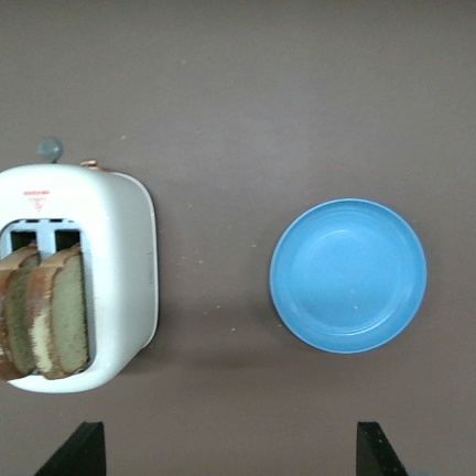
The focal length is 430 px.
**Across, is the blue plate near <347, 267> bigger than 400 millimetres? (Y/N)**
N

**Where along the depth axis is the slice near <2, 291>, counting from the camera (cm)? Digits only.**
34.1

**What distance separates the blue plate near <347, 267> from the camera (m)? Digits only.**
0.558

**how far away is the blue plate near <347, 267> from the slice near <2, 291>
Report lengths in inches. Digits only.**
15.3

